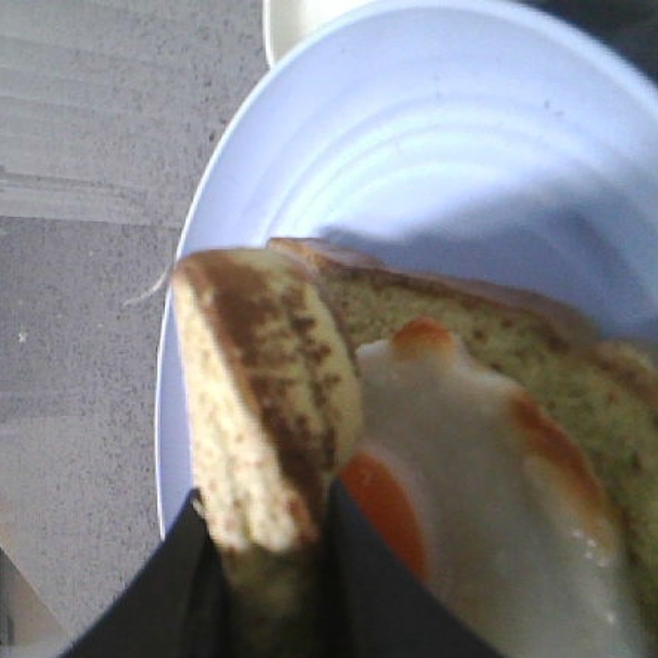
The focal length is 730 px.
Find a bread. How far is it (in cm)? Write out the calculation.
Pixel: (274, 389)
Opposite edges: (198, 487), (336, 471)
Size in the image = √((336 - 198)² + (487 - 471)²) = 139 px
Physical size ≈ 1.9 cm
Distance = focal length × physical size / size in the image = 730 × 1.9 / 139 = 10.0 cm
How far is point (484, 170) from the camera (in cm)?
16.2
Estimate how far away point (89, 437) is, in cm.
43.4
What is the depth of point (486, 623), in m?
0.125
